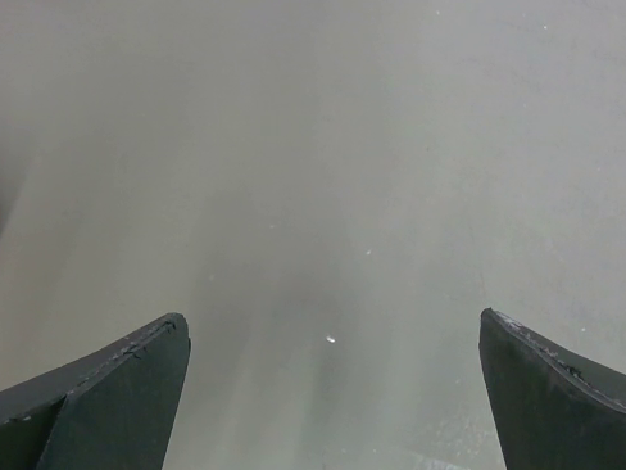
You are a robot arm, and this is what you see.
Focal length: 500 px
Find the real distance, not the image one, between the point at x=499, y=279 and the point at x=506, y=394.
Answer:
14.7 cm
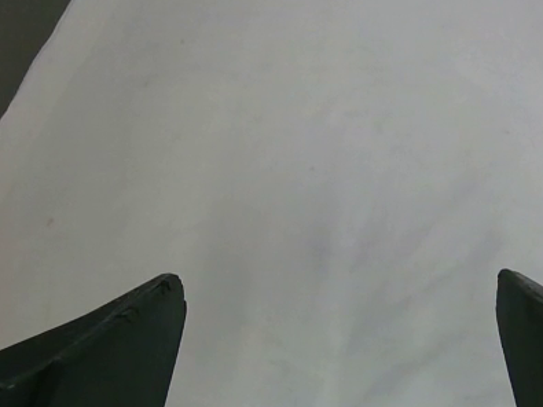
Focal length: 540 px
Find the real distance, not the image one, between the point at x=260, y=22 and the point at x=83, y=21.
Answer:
9.8 cm
